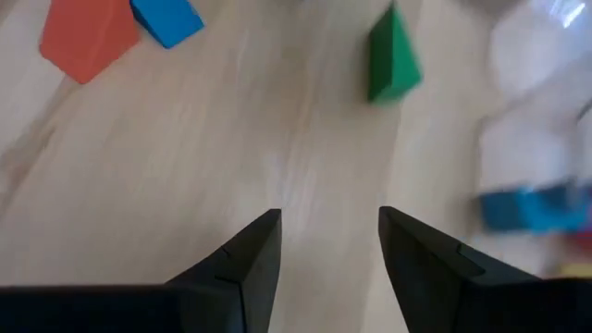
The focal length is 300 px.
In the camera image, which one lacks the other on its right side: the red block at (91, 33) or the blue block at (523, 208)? the blue block
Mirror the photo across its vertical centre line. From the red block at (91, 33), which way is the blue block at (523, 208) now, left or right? left
